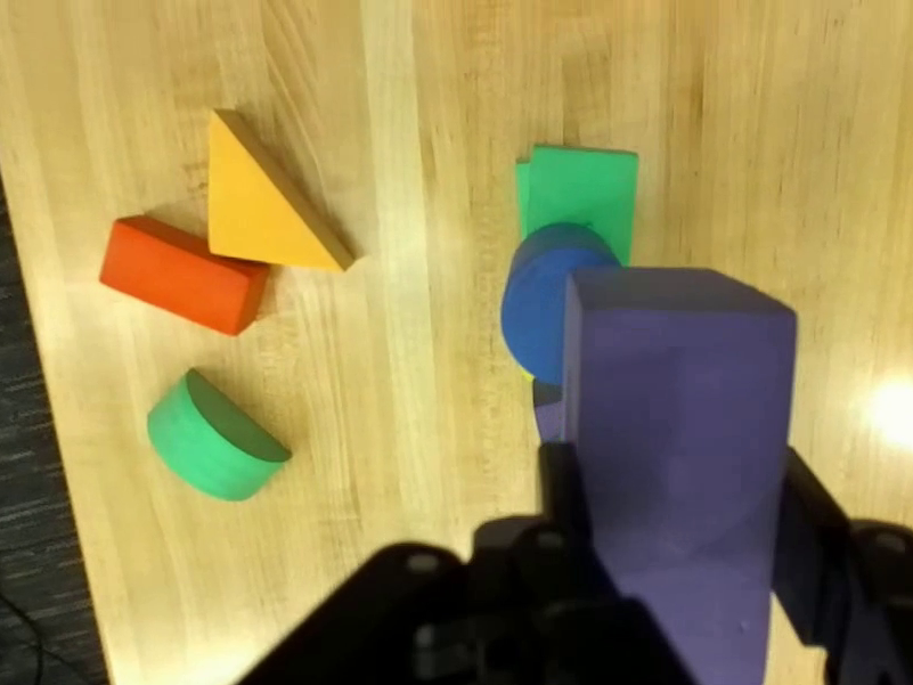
length (the green half-round): 7.6 centimeters.
the green half-round width estimate: 5.2 centimeters.
the red block seen at (181,272) real width: 4.4 centimeters.
more distant of the yellow-orange triangle / the purple block seen at (689,398): The yellow-orange triangle.
the purple block seen at (689,398)–the green half-round seen at (209,446) distance: 38.6 centimeters.
